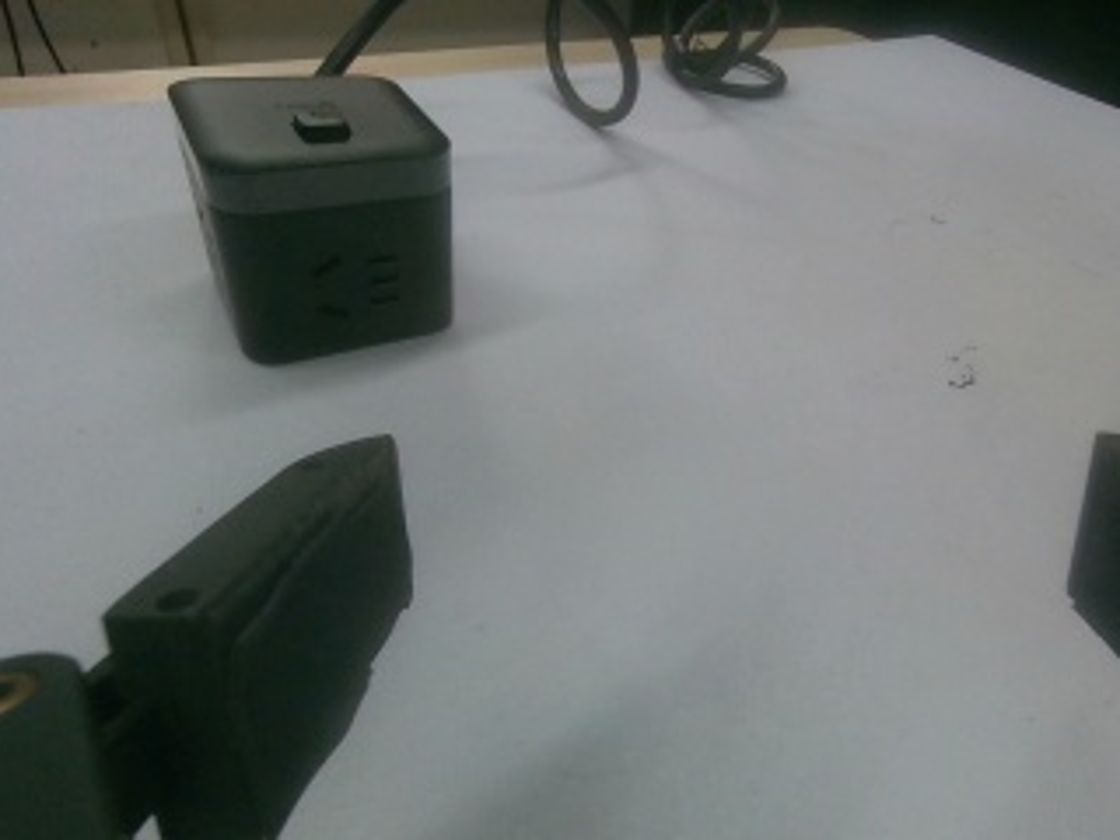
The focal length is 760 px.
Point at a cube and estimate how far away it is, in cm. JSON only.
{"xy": [309, 211], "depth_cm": 18.5}
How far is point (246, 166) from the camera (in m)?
0.174
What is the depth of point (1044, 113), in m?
0.524
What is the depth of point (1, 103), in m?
0.341
